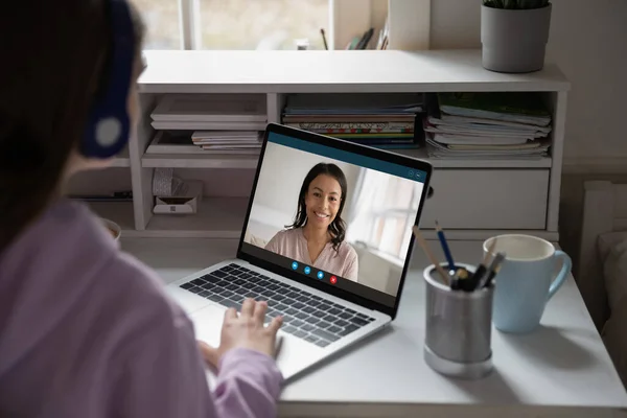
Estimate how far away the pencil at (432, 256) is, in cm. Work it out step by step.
Edges: (413, 227), (449, 284)
True span across the line of sight ≈ 9.2 cm
Span in pixels = √((449 − 413)² + (284 − 227)²) = 67 px
Focal length ≈ 900 px
Depth = focal length × true span ÷ span in pixels = 900 × 9.2 ÷ 67 = 123.6 cm
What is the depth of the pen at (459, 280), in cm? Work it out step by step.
Edges: (460, 267), (460, 290)
True span across the line of sight ≈ 3.1 cm
Span in pixels = 290 − 267 = 23 px
Depth = focal length × true span ÷ span in pixels = 900 × 3.1 ÷ 23 = 121.3 cm
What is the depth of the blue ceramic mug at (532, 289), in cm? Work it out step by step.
Edges: (526, 234), (526, 332)
True span across the line of sight ≈ 14.1 cm
Span in pixels = 332 − 234 = 98 px
Depth = focal length × true span ÷ span in pixels = 900 × 14.1 ÷ 98 = 129.5 cm
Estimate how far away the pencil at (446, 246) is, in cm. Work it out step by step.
Edges: (436, 221), (453, 270)
True span across the line of sight ≈ 7.1 cm
Span in pixels = √((453 − 436)² + (270 − 221)²) = 52 px
Depth = focal length × true span ÷ span in pixels = 900 × 7.1 ÷ 52 = 122.9 cm
